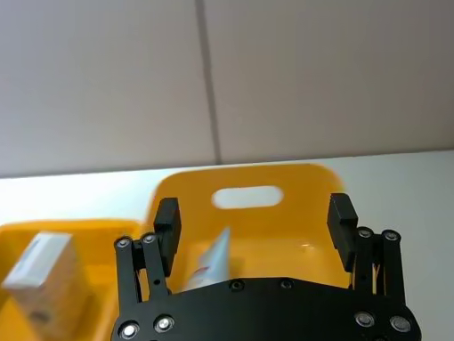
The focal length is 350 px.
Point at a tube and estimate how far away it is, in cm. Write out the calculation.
Pixel: (213, 261)
Edges: (203, 255), (228, 268)
Apparent span = √((228 − 203)² + (268 − 255)²) = 28 px
Actual span ≈ 3.2 cm
Distance = focal length × actual span ÷ apparent span = 350 × 3.2 ÷ 28 = 40.0 cm
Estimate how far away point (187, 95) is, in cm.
50.7
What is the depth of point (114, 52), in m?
0.463
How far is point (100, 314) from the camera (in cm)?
37.3
